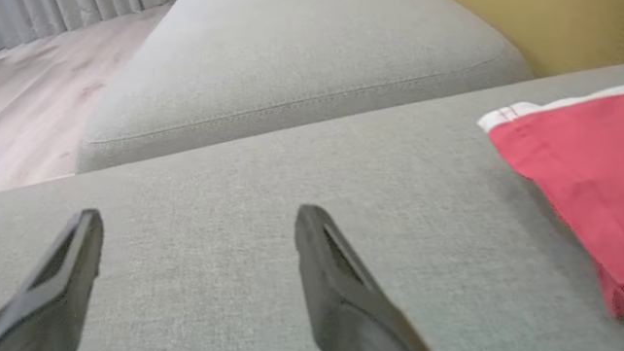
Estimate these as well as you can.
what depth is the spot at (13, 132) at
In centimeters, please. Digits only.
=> 164.0
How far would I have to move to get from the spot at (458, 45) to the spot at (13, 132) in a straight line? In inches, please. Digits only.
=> 65.4
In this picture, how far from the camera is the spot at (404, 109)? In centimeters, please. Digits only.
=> 40.1
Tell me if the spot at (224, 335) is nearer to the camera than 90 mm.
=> no
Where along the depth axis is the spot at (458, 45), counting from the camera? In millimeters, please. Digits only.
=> 595
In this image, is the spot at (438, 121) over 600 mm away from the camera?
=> no
